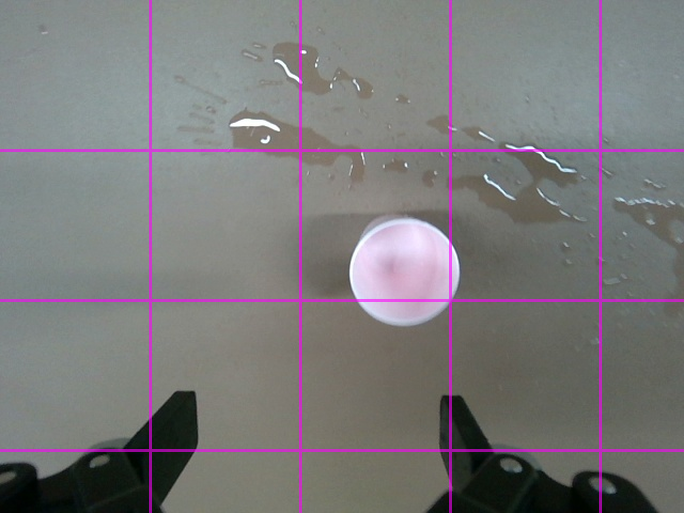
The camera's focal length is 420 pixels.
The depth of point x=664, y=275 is 0.382 metres.
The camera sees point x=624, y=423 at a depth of 0.429 metres.
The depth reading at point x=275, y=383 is 0.410 metres.
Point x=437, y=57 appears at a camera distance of 0.326 metres.
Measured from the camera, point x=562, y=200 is 0.360 metres away.
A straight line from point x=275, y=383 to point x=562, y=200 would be 0.317 metres long.
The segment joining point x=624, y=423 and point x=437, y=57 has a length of 0.411 metres.
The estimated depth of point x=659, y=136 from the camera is 0.345 metres.
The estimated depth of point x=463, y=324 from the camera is 0.394 metres.
